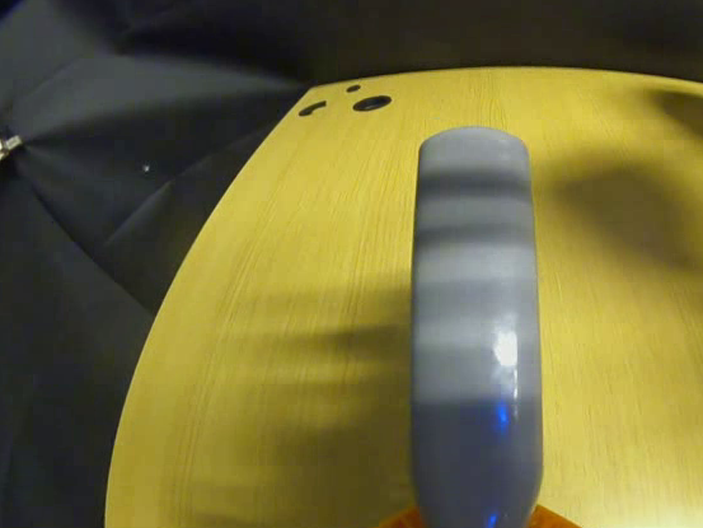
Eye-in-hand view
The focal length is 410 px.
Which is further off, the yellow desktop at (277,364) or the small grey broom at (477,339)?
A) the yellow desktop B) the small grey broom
A) the yellow desktop
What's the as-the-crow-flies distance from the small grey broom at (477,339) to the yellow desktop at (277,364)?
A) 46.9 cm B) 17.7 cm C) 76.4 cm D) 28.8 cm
B) 17.7 cm
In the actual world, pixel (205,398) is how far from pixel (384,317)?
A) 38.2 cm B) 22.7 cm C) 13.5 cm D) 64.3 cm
C) 13.5 cm
